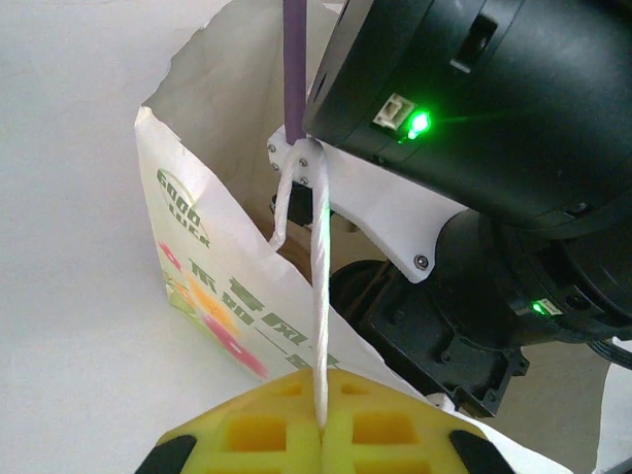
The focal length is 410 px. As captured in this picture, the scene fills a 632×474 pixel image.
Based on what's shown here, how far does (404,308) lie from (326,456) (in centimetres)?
9.9

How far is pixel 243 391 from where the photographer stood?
0.358 metres

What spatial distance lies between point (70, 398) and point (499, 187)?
36.0cm

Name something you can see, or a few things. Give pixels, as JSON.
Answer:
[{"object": "bag", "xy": [208, 271]}]

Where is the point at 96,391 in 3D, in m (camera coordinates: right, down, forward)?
(-0.179, 0.126, 0.327)

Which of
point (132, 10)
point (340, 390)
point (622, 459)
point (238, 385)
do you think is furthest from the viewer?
point (132, 10)

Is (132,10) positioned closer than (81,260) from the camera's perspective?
No

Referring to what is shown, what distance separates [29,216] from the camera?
1.217ft

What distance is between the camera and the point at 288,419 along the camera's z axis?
0.231 feet

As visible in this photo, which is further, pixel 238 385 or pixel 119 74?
pixel 119 74

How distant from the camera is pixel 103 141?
42.4cm

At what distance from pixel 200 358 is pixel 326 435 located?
324 mm

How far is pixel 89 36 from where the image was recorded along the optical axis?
47.7cm

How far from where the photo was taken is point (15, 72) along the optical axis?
430mm

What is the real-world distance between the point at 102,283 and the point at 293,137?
0.291 m

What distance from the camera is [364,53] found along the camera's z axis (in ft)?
0.225

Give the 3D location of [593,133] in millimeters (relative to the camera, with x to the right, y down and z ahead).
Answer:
(51, -19, 74)

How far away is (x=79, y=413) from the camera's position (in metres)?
0.317
